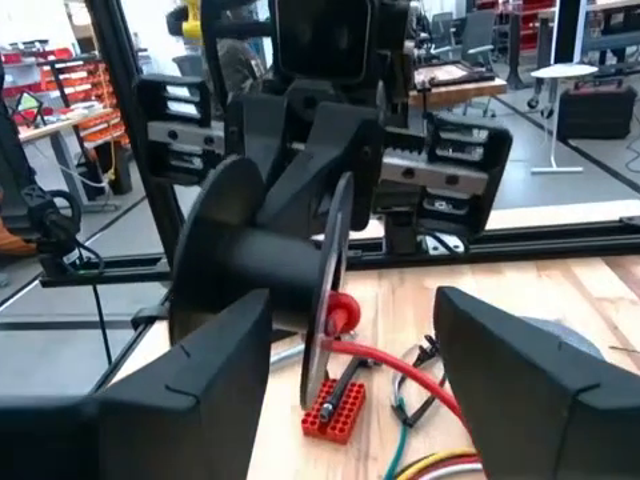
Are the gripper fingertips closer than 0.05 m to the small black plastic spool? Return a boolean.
true
